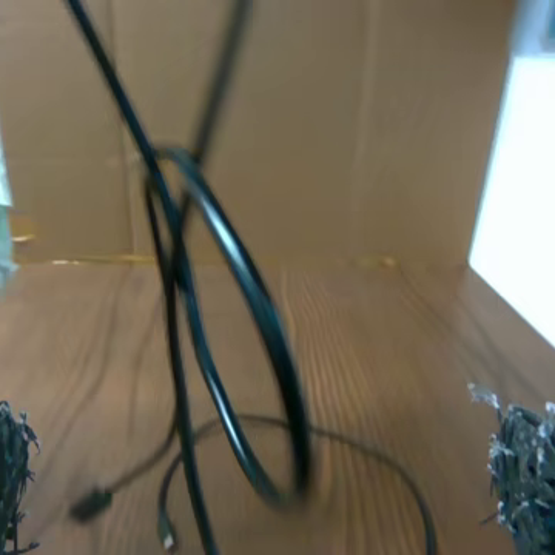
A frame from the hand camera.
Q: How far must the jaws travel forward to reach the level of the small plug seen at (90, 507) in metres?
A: around 0.233 meters
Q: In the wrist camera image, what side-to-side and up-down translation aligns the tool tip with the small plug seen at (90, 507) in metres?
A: left by 0.137 meters and down by 0.289 meters
